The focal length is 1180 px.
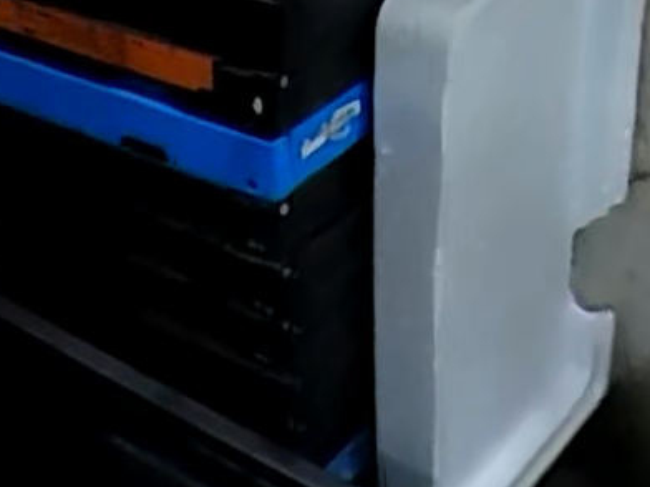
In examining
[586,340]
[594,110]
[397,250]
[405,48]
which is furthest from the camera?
[586,340]

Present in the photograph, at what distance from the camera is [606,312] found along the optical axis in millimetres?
1036

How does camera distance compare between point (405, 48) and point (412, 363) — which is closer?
point (405, 48)

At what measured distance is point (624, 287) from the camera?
1024mm

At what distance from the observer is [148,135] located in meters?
0.697

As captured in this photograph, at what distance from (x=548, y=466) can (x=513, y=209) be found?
0.263 meters

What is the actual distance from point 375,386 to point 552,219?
9.73 inches

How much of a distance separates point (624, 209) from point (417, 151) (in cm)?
35.4

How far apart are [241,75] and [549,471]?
1.764ft

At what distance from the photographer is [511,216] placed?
879 mm

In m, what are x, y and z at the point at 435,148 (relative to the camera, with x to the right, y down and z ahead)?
(0.064, -0.056, 0.689)

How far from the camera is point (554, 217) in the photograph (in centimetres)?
95.1

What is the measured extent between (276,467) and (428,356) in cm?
12.4

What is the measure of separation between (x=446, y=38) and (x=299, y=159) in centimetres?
10.4

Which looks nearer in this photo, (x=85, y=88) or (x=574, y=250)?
(x=85, y=88)

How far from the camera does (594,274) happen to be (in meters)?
1.021

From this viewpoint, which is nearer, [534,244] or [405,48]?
[405,48]

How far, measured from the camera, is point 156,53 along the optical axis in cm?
65.1

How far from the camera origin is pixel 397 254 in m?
0.728

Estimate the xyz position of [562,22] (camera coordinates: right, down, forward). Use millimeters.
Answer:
(177, -165, 875)

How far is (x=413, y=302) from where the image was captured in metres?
0.737

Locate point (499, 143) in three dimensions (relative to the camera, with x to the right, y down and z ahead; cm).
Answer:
(11.6, -6.7, 78.8)

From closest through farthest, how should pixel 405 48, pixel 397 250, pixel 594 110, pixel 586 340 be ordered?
pixel 405 48 < pixel 397 250 < pixel 594 110 < pixel 586 340
